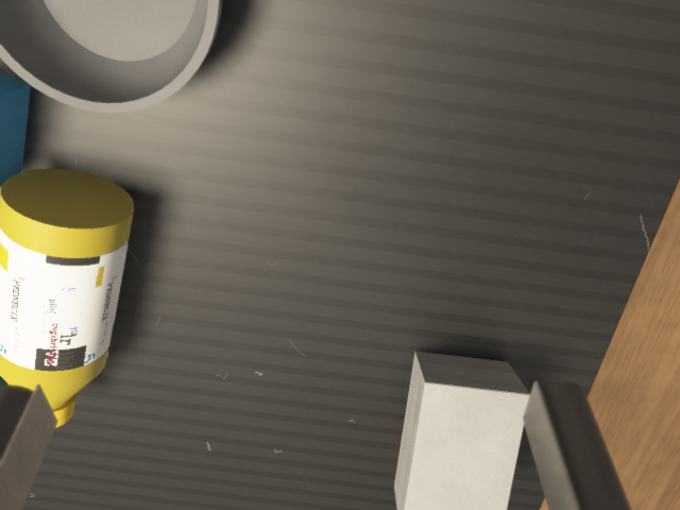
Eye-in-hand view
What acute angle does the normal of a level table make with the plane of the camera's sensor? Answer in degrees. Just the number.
62
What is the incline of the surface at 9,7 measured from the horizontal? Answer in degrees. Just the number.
68
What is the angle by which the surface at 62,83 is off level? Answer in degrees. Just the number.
83
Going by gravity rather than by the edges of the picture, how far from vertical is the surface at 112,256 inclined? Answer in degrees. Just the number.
22
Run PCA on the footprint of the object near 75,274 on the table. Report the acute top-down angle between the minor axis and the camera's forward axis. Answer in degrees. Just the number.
72
